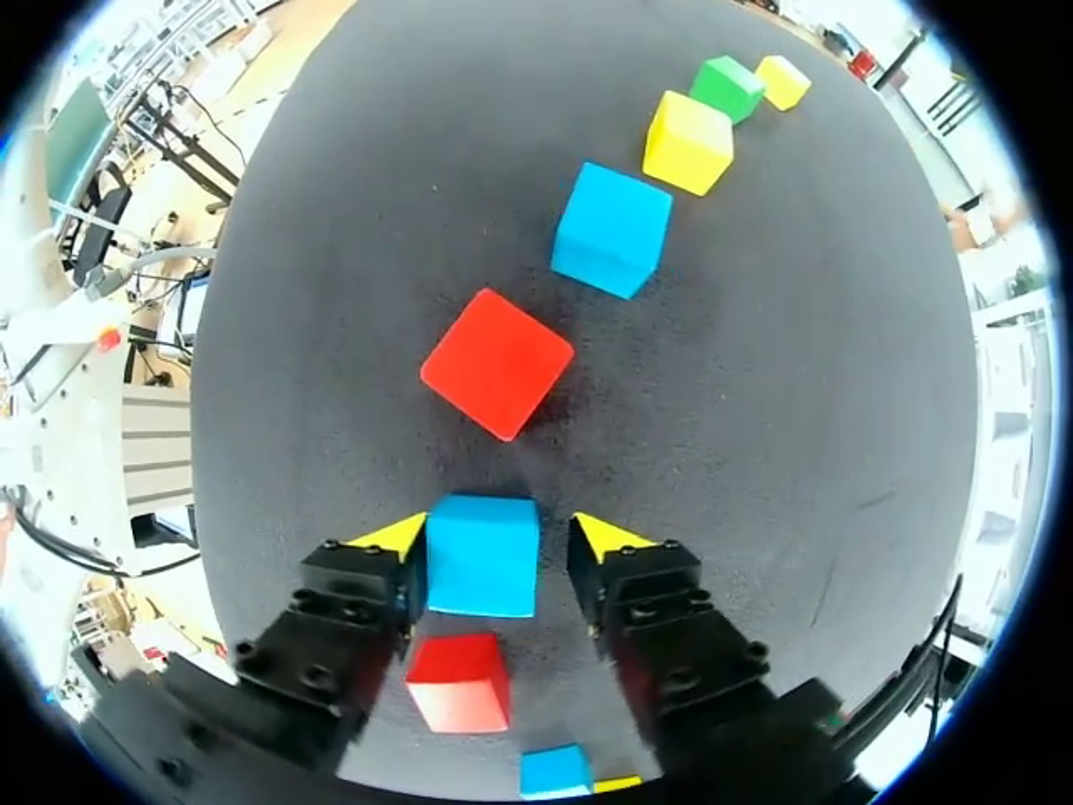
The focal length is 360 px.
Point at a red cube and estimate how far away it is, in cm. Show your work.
Pixel: (498, 364)
Edge pixels: (449, 329), (544, 398)
Size in the image = √((544 − 449)² + (398 − 329)²) = 117 px
True size ≈ 3.0 cm
Depth = focal length × true size ÷ size in the image = 360 × 3.0 ÷ 117 = 9.2 cm
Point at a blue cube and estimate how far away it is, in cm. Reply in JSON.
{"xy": [485, 555], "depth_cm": 8.5}
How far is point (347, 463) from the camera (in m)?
0.117
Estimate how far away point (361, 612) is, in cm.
6.1
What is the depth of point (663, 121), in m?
0.096
